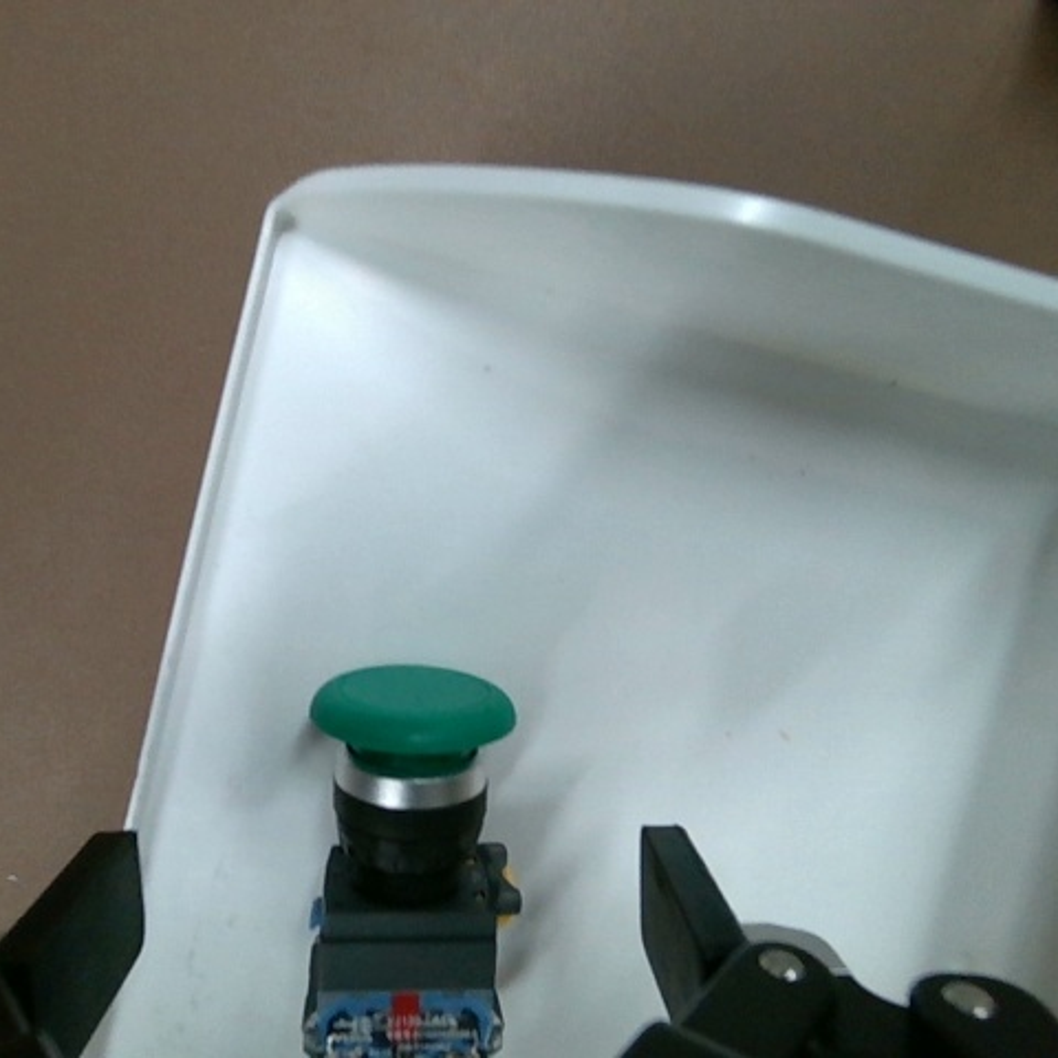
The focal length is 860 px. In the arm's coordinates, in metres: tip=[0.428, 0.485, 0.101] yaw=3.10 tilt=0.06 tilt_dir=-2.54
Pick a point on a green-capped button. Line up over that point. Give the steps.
Green-capped button: at (411, 710)
Where the gripper would land: (389, 842)
Offset right in the picture ≈ 0.005 m
Offset up in the picture ≈ 0.028 m
Picture right, in the arm's axes = (cos(yaw), sin(yaw)) = (cos(3.10), sin(3.10)) = (-0.999, 0.042)
Picture up, in the arm's axes = (-sin(yaw), cos(yaw)) = (-0.042, -0.999)
Move = offset right × picture right + offset up × picture up = 0.005 × (-0.999, 0.042) + 0.028 × (-0.042, -0.999) = (-0.006, -0.028) m
Target = tip + move = (0.428, 0.485) + (-0.006, -0.028) = (0.422, 0.457) m
Length of the move = √((-0.006)² + (-0.028)²) = 0.029 m
Lined up already (within 0.02 m)? 0.029 ≥ 0.02, so no
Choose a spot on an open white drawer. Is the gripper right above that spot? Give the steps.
Open white drawer: at (208, 552)
Where the gripper would land: (389, 842)
Offset right in the picture ≈ -0.037 m
Offset up in the picture ≈ 0.055 m
Picture right, in the arm's axes = (cos(yaw), sin(yaw)) = (cos(3.10), sin(3.10)) = (-0.999, 0.042)
Picture up, in the arm's axes = (-sin(yaw), cos(yaw)) = (-0.042, -0.999)
Move = offset right × picture right + offset up × picture up = -0.037 × (-0.999, 0.042) + 0.055 × (-0.042, -0.999) = (0.035, -0.056) m
Target = tip + move = (0.428, 0.485) + (0.035, -0.056) = (0.463, 0.429) m
Length of the move = √(0.035² + (-0.056)²) = 0.066 m
Lined up (within 0.02 m)? 0.066 ≥ 0.02, so no
